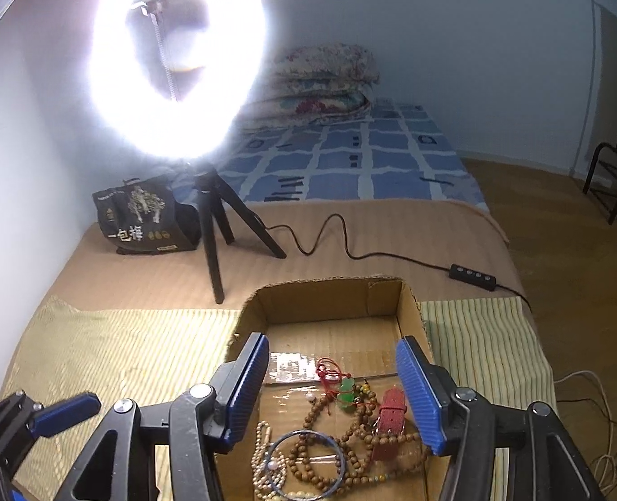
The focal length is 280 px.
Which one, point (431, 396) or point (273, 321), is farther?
point (273, 321)

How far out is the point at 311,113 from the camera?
0.96 m

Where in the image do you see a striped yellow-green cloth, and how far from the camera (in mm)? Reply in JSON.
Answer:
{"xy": [125, 349], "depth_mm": 321}

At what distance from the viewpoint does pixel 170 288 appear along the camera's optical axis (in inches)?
16.00

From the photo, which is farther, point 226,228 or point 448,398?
point 226,228

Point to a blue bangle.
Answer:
(307,466)

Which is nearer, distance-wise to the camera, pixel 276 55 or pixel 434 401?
pixel 434 401

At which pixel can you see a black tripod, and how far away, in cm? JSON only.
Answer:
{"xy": [210, 241], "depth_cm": 34.9}

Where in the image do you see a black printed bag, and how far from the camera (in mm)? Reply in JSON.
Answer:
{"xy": [141, 219], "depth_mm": 446}

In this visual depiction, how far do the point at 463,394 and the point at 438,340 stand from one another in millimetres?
231

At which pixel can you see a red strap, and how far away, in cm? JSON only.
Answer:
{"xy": [390, 416], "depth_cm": 17.1}

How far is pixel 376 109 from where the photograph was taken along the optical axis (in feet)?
3.69

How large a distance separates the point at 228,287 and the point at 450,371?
0.31 metres

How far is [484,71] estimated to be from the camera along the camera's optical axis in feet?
3.33

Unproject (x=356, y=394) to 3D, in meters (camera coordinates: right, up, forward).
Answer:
(0.044, -0.137, 0.236)

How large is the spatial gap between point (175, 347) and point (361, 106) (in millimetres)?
968

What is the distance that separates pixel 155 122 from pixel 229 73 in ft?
0.46

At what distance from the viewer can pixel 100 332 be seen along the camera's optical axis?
1.135 ft

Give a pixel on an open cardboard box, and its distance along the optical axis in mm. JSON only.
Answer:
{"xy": [410, 308], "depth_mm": 253}

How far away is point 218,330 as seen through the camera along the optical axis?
1.079 feet

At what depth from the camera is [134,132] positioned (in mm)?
277

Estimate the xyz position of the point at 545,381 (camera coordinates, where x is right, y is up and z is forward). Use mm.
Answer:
(261, -142, 195)

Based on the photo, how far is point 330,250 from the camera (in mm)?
418
